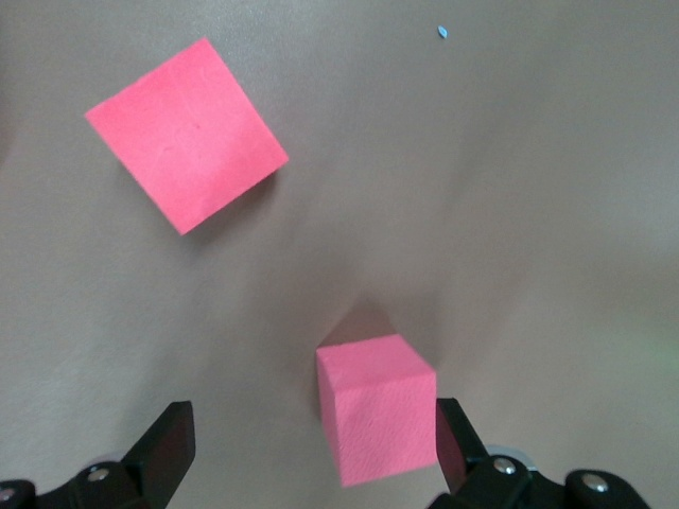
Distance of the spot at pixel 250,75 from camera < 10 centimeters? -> No
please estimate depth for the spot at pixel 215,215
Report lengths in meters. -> 0.239
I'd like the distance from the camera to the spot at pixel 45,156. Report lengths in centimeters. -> 21.3
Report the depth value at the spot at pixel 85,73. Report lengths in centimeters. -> 21.0
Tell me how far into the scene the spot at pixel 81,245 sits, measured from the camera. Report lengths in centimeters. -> 22.6
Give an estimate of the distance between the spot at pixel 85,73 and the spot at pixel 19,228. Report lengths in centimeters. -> 8.9
